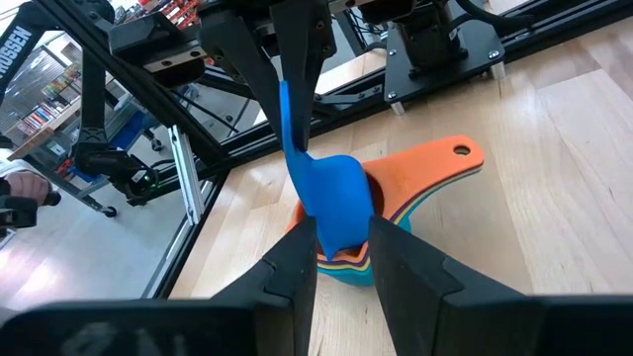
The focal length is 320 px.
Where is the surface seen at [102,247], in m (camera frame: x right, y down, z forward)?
(-1.740, 0.575, 2.562)

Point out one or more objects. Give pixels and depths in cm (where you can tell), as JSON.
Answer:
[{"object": "dark blue plastic measuring cup", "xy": [331, 203], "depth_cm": 18.1}, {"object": "broad orange cup", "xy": [435, 162]}]

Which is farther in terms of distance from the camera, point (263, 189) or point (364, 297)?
point (263, 189)

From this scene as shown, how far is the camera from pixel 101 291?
2.144m

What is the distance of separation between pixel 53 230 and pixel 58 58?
69.47 inches

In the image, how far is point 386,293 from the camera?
0.090 m

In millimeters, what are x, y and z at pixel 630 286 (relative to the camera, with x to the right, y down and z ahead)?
(161, 56, 162)

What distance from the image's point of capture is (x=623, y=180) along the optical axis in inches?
7.72

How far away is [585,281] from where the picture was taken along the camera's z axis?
0.570 feet

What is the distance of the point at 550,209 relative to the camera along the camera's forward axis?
0.209 meters

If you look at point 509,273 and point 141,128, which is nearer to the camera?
point 509,273

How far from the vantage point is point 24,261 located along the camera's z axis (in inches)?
124.18

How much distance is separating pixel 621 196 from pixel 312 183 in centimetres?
18.8

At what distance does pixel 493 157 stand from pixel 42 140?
347.4cm

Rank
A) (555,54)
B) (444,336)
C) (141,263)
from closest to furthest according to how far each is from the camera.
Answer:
(444,336) → (555,54) → (141,263)

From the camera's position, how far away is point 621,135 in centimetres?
21.5

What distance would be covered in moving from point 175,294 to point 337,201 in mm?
304

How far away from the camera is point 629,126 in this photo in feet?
0.710
